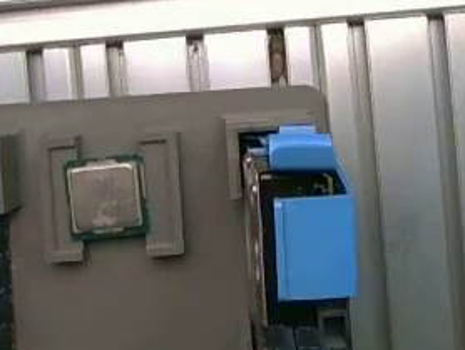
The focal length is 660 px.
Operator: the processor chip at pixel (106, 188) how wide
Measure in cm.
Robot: 3.4 cm
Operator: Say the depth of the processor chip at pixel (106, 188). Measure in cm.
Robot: 30.6 cm
